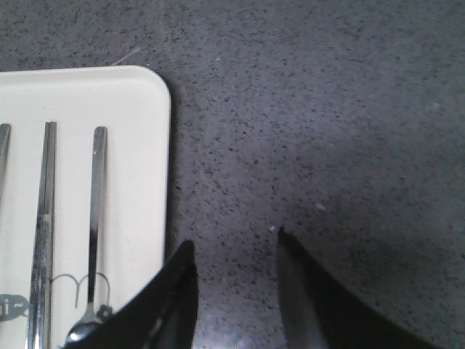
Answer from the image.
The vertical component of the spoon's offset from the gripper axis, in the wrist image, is 113 mm down.
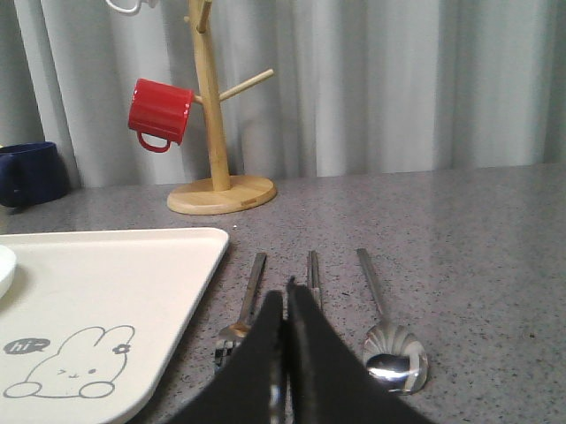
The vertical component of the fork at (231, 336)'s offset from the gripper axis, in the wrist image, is 104 mm down.
